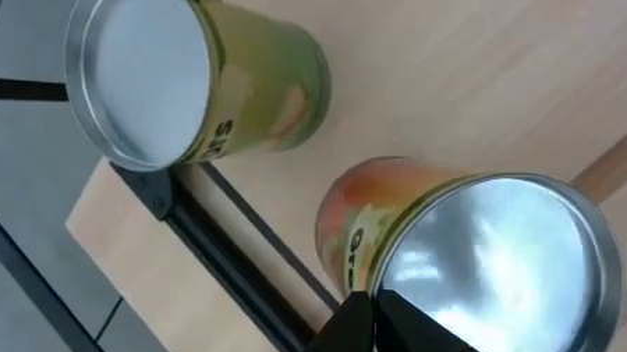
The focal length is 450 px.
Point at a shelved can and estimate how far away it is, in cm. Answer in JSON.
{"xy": [197, 75], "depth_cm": 14.9}
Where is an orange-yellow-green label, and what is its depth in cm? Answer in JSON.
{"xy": [376, 199], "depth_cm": 13.3}
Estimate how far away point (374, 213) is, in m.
0.13
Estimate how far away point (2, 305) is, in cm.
189.0
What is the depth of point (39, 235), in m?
1.77
